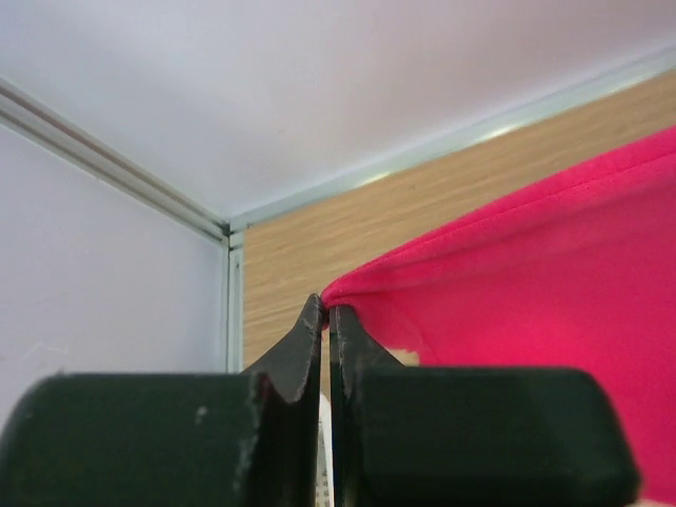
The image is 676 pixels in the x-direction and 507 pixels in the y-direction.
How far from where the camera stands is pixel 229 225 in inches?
27.15

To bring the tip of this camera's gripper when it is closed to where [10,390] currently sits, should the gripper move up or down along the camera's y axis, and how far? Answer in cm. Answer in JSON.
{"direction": "down", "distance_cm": 10.4}

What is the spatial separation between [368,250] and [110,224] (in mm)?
325

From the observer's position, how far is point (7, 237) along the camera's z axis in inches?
15.89

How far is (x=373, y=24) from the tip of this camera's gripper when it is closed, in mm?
351

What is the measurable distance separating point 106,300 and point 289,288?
0.730 ft

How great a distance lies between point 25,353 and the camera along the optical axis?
0.392 metres

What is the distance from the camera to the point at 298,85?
45.6 cm

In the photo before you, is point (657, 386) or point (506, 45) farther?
point (506, 45)

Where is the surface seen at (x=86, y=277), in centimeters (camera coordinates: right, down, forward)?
(-28.8, 2.4, 46.8)

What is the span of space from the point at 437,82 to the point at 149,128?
13.50 inches

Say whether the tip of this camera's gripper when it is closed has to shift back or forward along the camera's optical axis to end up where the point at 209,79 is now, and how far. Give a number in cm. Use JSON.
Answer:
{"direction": "forward", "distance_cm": 29.0}

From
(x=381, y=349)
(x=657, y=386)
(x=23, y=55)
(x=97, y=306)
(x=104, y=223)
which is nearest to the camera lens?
(x=381, y=349)

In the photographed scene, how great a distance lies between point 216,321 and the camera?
643 millimetres

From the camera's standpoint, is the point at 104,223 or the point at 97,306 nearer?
the point at 97,306

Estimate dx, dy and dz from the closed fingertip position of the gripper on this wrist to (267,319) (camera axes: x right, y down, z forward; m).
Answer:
(-0.093, 0.068, 0.414)

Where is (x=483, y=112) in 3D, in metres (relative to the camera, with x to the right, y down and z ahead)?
(0.181, -0.180, 0.517)

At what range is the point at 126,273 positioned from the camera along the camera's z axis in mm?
519

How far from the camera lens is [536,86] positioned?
0.486 meters

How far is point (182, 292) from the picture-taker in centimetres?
59.8

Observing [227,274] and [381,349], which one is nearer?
[381,349]

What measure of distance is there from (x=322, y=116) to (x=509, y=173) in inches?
9.11

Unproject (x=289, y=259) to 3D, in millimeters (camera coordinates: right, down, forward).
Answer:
(-69, 5, 584)

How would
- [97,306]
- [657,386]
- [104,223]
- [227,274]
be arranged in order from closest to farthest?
[657,386]
[97,306]
[104,223]
[227,274]

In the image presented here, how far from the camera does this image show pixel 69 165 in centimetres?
48.3

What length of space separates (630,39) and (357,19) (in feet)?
0.986

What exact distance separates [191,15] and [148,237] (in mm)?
300
